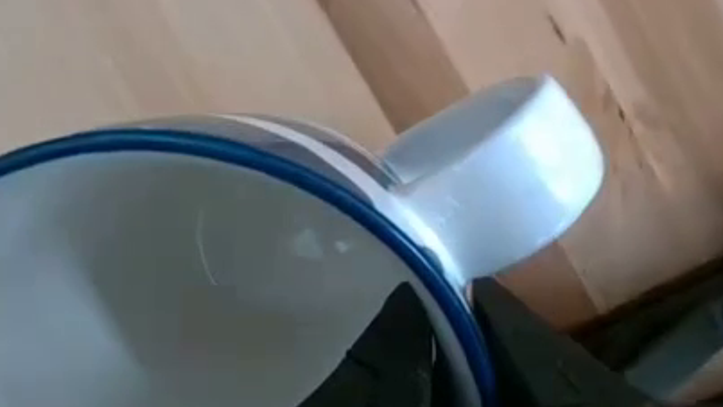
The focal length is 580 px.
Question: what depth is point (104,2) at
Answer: About 193 millimeters

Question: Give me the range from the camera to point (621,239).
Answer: About 229 millimeters

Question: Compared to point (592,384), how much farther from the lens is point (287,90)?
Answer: About 125 millimeters

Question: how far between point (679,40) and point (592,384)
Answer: About 183 millimeters

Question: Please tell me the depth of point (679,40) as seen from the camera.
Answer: About 205 millimeters

